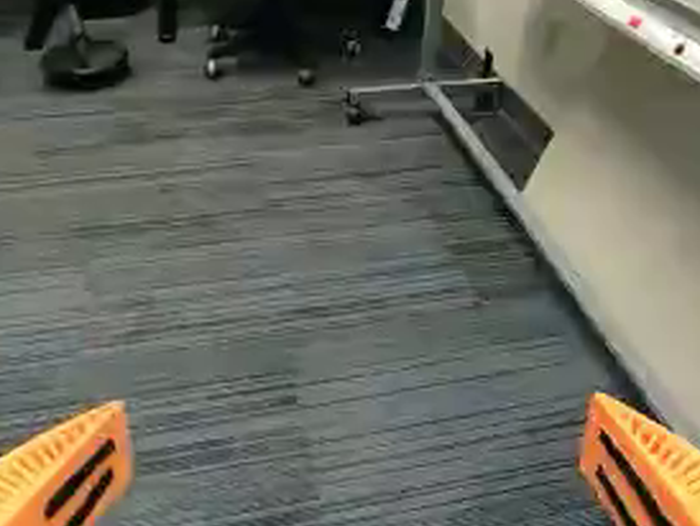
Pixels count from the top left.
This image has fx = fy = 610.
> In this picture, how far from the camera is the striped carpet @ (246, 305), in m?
1.4 m
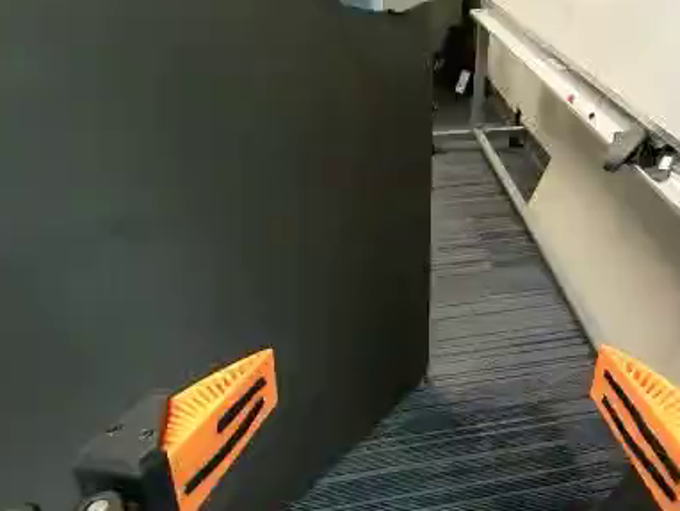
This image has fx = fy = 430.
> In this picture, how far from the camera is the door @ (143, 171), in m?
0.5 m
